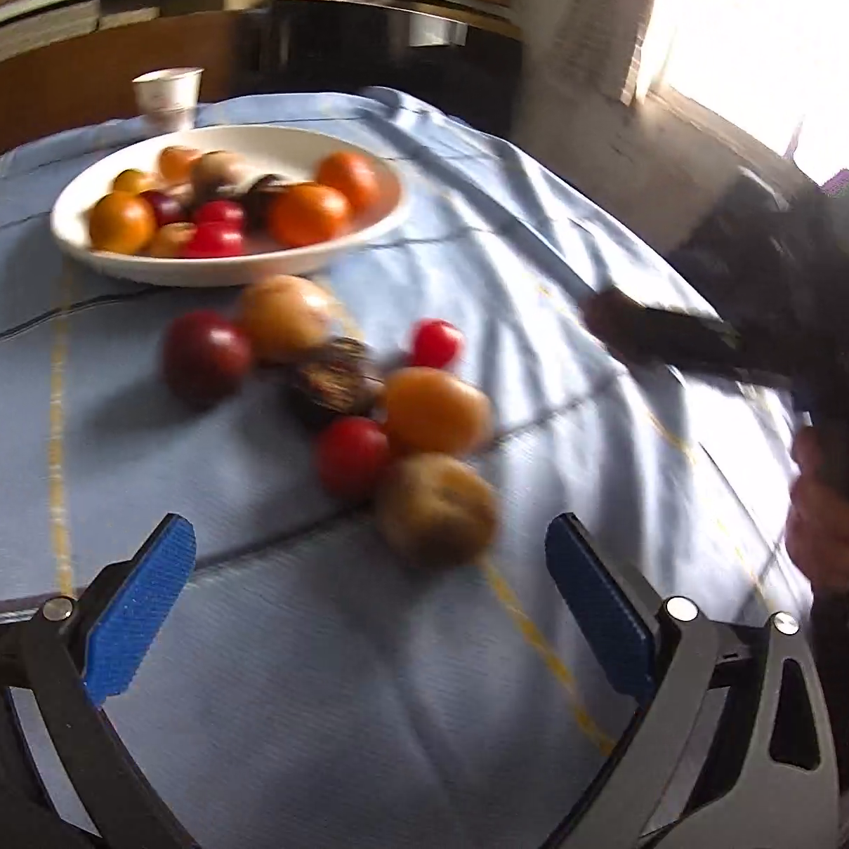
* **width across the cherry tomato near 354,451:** 27mm
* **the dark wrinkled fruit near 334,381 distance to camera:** 177mm
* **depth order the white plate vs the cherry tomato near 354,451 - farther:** the white plate
